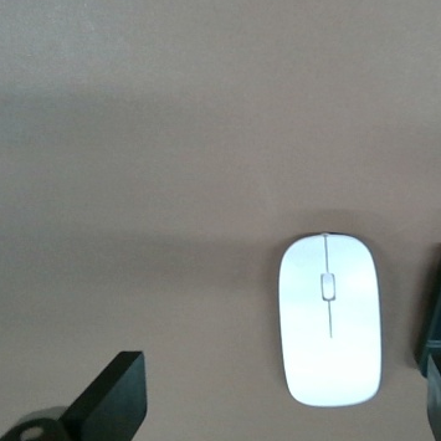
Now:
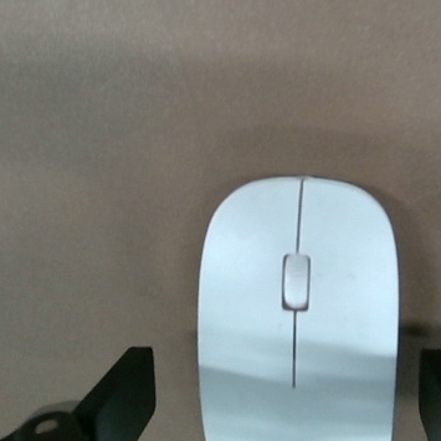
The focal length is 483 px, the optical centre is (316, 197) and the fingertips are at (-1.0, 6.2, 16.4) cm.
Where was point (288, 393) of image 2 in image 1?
[328, 340]
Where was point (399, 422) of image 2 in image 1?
[383, 359]
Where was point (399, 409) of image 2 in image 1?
[382, 351]
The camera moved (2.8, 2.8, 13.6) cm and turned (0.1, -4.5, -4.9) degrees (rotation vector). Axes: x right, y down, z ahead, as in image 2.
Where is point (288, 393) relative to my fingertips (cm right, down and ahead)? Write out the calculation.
In image 1: (328, 340)
Lens distortion: small
Corrected for the turn = (328, 340) rotated by (-0.1, 4.5, 4.9) degrees = (354, 344)
Parallax in x = 354 − 288 = 66 px
Pixels from centre = 354 − 316 = 38 px
Depth = (focal length × move right − pixels from centre × move ahead) ÷ parallax = (483 × 2.8 − 38 × 13.6) ÷ 66 = (1352.4 − 516.8) ÷ 66 = 835.6 ÷ 66 = 12.7 cm
Right of the camera = (x − centre x) × depth ÷ focal length = (288 − 316) × 12.7 ÷ 483 = -0.7 cm
Down from the camera = (y − centre y) × depth ÷ focal length = (393 − 197) × 12.7 ÷ 483 = 5.2 cm
From the fingertips = (right, down, depth) − fingertips = (-0.7, 5.2, 12.7) − (-1.0, 6.2, 16.4) = (0.3, -1.0, -3.7) cm
Would the fingertips close on that exact spot? maybe
